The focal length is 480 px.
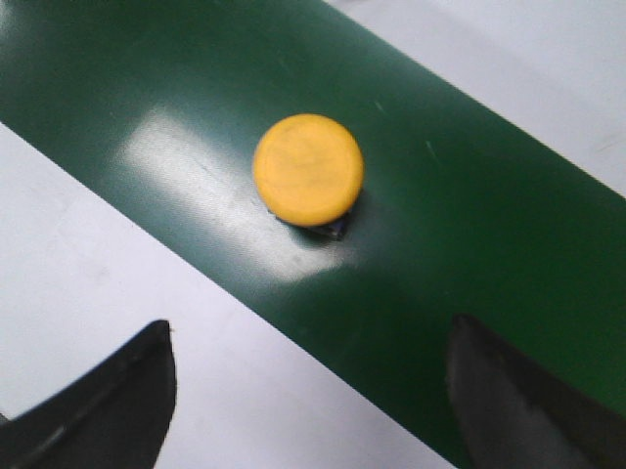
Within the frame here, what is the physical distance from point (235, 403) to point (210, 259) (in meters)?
0.108

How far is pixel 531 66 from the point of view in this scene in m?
0.312

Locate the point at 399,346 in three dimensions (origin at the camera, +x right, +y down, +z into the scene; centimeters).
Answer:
(4.2, 5.8, 22.6)

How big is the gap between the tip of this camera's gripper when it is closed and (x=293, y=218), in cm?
4.9

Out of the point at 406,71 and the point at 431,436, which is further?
the point at 406,71

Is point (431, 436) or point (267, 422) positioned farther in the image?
point (267, 422)

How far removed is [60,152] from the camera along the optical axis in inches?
9.72

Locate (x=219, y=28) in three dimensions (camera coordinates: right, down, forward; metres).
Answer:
(-0.047, -0.101, 0.252)

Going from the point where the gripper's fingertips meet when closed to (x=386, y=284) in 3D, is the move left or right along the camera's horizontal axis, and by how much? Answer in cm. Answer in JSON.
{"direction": "right", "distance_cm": 3.4}

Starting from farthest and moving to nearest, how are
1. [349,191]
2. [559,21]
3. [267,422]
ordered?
[559,21] → [267,422] → [349,191]

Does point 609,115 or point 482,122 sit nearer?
point 482,122

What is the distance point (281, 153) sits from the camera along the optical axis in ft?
0.497

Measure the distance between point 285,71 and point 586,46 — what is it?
21.0 centimetres

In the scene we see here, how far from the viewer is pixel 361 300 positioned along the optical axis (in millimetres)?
230

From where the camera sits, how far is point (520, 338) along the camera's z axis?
0.738 feet

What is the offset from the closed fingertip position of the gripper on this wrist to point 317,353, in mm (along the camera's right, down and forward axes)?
(1, 29, 111)

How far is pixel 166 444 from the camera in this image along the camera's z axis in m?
0.292

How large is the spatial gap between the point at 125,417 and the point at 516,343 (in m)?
0.191

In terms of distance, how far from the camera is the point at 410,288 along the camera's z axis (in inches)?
9.03

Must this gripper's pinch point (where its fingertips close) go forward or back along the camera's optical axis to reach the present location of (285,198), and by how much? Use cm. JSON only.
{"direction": "forward", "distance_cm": 3.4}

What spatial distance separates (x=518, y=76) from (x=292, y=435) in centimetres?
26.4

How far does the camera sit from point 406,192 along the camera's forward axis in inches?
9.26

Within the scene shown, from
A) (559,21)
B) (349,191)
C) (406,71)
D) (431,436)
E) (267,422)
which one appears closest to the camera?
(349,191)

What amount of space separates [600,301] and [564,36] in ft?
0.616

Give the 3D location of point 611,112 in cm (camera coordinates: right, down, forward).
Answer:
(19.0, -7.0, 30.6)

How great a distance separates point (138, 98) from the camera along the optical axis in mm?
249

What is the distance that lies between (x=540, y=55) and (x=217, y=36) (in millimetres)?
207
